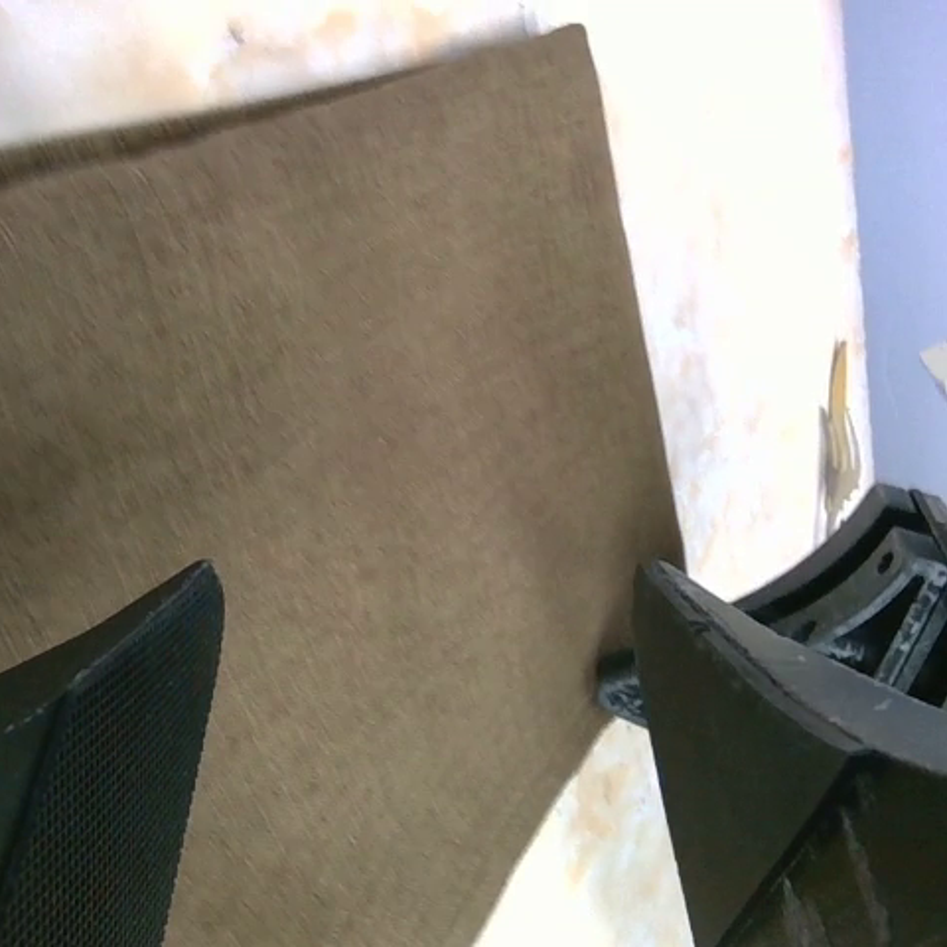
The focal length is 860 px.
How far away is the cloth at (237, 336) from the hand's fingertips, in centimeters? Digits only.
7.9
